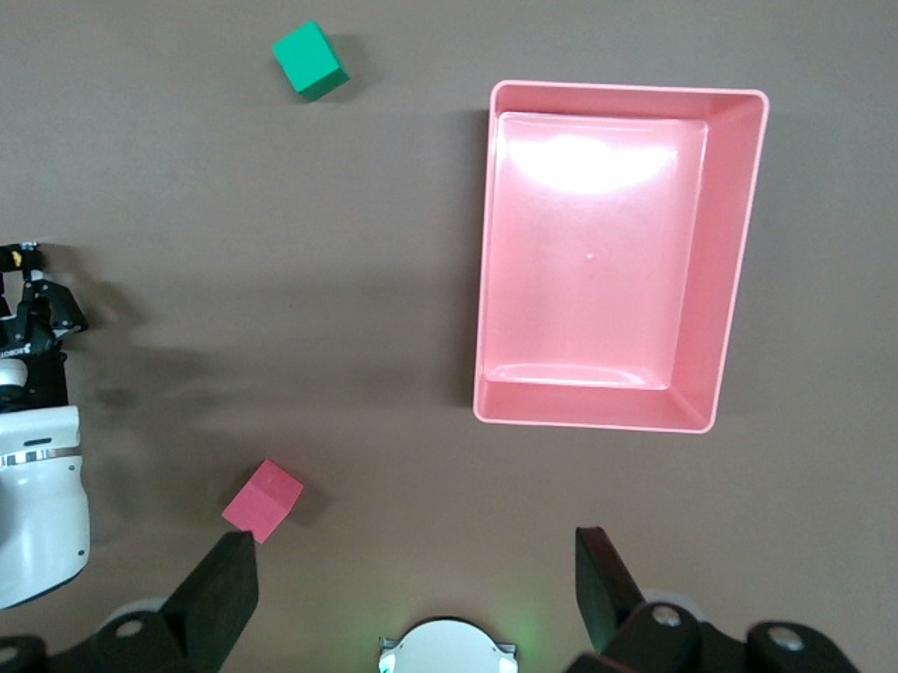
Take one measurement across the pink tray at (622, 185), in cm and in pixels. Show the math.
Physical size ≈ 32.7 cm
Edges: (611, 427), (630, 86)
Size in pixels = sqrt((630 - 611)^2 + (427 - 86)^2) = 342 px
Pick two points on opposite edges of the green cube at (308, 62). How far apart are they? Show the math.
Physical size ≈ 5.2 cm
Edges: (287, 75), (333, 48)
Size in pixels = sqrt((333 - 287)^2 + (75 - 48)^2) = 53 px
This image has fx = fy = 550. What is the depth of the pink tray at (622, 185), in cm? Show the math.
Distance from the camera = focal length * physical size / size in pixels = 550 * 32.7 / 342 = 52.6 cm
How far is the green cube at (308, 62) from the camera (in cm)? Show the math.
Distance from the camera = focal length * physical size / size in pixels = 550 * 5.2 / 53 = 54.0 cm
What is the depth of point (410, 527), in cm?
70.3
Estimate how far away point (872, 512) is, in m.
0.668
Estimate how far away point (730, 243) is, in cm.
52.0
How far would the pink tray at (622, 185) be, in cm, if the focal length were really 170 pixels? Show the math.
Distance from the camera = focal length * physical size / size in pixels = 170 * 32.7 / 342 = 16.3 cm
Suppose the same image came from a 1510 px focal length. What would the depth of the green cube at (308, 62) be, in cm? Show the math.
Distance from the camera = focal length * physical size / size in pixels = 1510 * 5.2 / 53 = 148.2 cm
